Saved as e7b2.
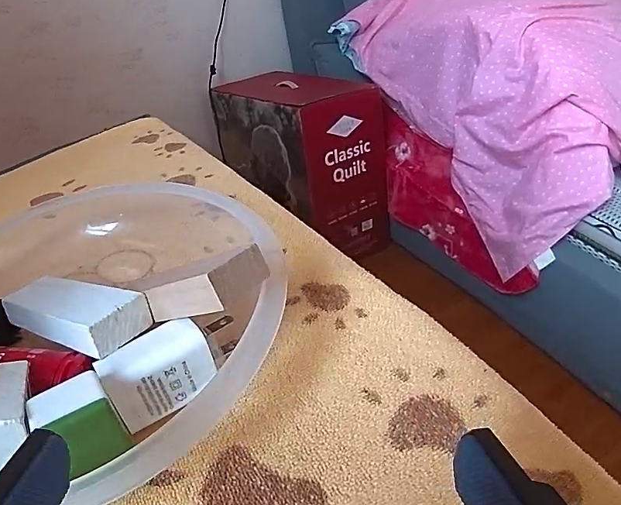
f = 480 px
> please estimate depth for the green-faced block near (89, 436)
Around 0.136 m
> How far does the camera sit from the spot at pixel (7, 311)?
Around 0.207 m
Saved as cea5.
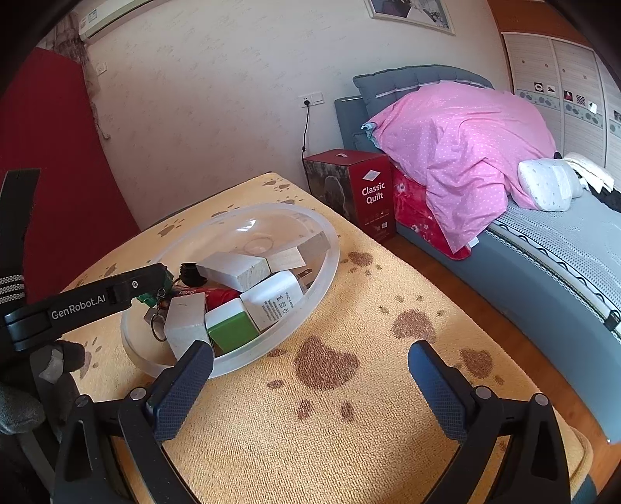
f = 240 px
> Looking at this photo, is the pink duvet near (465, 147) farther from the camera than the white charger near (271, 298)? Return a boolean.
True
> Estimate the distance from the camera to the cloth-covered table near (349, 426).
Around 0.115 m
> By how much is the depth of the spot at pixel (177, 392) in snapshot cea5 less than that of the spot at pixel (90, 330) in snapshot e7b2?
0.090 m
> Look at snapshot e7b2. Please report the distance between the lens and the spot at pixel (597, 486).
Around 0.133 m
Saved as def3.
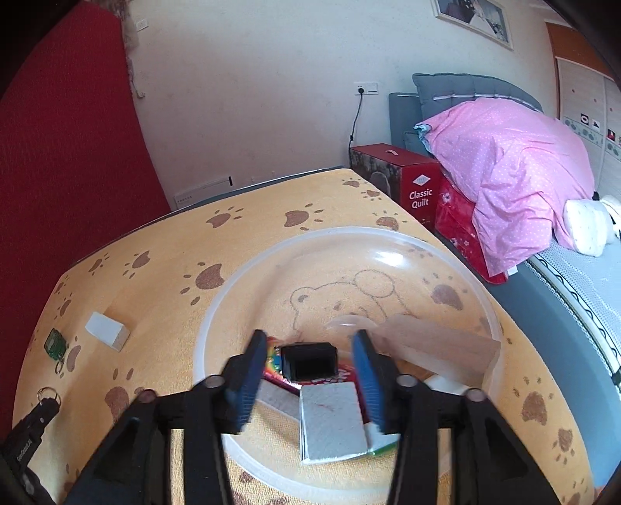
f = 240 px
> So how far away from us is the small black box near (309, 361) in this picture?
Around 0.125 m
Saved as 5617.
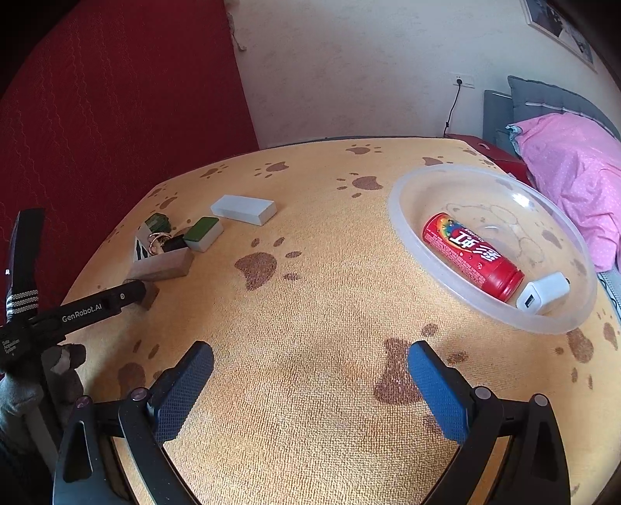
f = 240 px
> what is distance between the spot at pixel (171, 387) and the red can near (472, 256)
Around 0.193 m
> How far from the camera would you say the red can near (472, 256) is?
Around 0.146 m
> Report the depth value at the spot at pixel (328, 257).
Around 0.205 m
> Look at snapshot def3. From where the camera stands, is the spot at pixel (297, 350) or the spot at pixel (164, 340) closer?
The spot at pixel (297, 350)
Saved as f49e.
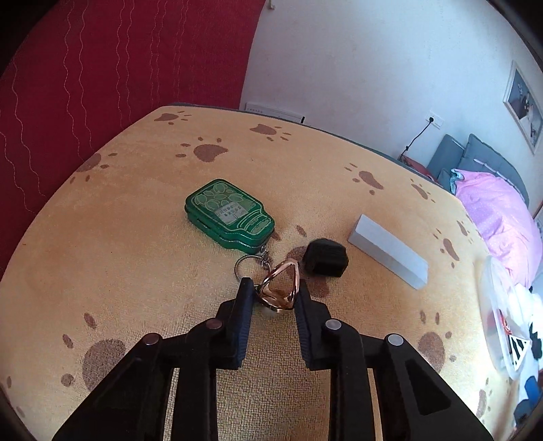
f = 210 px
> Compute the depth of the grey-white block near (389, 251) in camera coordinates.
Around 0.165 m
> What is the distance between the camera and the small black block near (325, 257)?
Around 0.139 m
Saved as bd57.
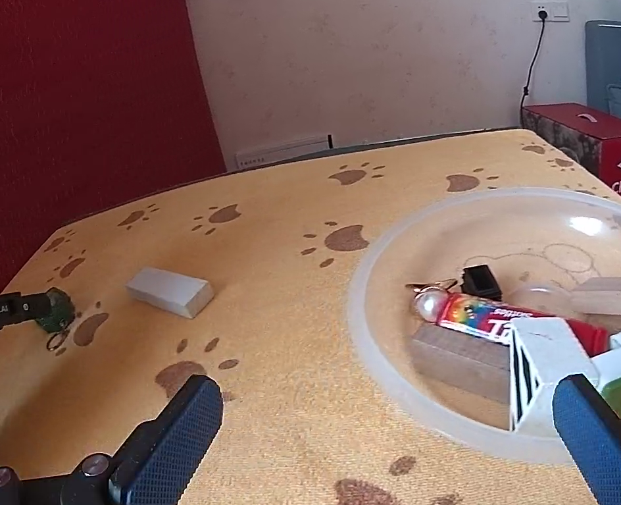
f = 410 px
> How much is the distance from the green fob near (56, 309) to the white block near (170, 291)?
Around 0.139 m
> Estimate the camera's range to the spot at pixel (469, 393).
Around 0.190 m
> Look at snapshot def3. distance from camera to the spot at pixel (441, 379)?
Around 0.119 m
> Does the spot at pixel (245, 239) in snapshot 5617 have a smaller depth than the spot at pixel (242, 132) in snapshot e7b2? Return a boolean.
True
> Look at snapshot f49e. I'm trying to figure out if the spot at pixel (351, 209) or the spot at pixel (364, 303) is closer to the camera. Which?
The spot at pixel (364, 303)
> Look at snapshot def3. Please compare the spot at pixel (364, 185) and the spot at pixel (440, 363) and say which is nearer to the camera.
The spot at pixel (440, 363)
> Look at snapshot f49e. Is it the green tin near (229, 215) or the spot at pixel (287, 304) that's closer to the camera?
The spot at pixel (287, 304)
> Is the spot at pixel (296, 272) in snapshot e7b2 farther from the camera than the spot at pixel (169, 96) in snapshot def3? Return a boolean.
False
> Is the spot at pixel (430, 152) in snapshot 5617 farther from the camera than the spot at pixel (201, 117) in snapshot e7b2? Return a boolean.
False
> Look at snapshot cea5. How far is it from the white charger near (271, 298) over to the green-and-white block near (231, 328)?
Around 0.037 m
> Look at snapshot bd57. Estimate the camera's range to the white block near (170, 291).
Around 0.316 m
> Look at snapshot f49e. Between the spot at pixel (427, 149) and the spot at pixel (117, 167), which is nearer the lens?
The spot at pixel (117, 167)
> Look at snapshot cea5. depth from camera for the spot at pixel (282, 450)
Around 0.109 m
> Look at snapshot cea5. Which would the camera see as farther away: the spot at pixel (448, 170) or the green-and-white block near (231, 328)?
The spot at pixel (448, 170)
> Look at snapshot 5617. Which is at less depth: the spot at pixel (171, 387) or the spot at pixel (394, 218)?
The spot at pixel (171, 387)
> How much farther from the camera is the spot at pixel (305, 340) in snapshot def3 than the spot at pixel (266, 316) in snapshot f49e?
0.068 m
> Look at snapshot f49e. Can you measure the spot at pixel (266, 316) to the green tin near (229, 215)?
Around 0.072 m
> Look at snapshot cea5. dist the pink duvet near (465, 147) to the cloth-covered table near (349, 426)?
Around 1.014 m
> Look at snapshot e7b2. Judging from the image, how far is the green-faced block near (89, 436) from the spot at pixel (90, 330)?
Around 0.041 m
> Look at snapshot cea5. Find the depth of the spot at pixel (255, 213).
Around 0.288 m
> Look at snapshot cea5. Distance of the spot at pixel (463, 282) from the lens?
Around 1.024 m
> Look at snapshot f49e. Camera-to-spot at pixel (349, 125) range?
Around 1.261 m
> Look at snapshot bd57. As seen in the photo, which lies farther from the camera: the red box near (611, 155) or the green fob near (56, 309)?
The red box
